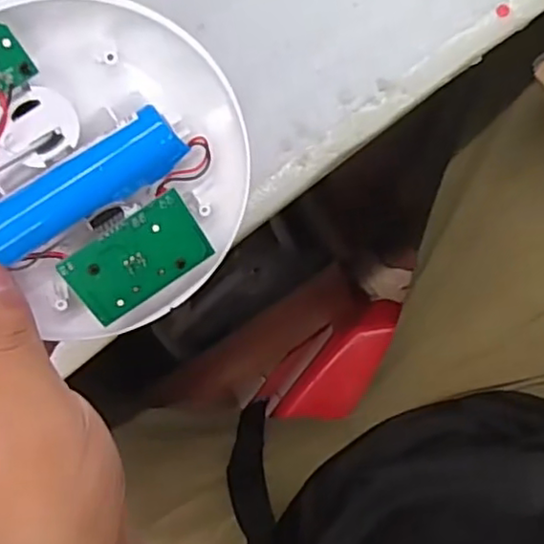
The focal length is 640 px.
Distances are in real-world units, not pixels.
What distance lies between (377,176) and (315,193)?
0.270ft

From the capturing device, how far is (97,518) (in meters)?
0.200

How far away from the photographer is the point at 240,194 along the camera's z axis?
22.1 centimetres

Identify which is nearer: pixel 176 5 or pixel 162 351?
pixel 176 5

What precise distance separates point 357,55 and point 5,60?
243 mm

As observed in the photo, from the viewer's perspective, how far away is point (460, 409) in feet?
1.448

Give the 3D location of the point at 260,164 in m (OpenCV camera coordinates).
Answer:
(-0.007, -0.062, 0.370)

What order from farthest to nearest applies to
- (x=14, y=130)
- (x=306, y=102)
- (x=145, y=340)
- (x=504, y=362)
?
1. (x=145, y=340)
2. (x=504, y=362)
3. (x=306, y=102)
4. (x=14, y=130)

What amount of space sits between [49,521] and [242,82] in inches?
10.33

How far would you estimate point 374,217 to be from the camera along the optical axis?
34.32 inches

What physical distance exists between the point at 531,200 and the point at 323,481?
26.4 centimetres

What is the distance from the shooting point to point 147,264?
0.209 meters

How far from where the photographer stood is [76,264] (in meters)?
0.201

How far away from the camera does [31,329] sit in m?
0.200

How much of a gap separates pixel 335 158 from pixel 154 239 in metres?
0.193

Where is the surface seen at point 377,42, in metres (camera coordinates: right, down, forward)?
(0.060, -0.132, 0.374)

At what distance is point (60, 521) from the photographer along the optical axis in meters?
0.193

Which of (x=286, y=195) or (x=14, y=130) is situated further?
(x=286, y=195)

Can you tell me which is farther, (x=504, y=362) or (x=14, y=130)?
(x=504, y=362)

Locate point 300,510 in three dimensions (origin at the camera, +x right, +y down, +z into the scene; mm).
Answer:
(19, 161, 433)

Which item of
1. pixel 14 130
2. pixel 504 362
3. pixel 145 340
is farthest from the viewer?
pixel 145 340

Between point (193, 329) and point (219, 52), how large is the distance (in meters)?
0.536

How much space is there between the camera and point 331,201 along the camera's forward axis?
0.863 m
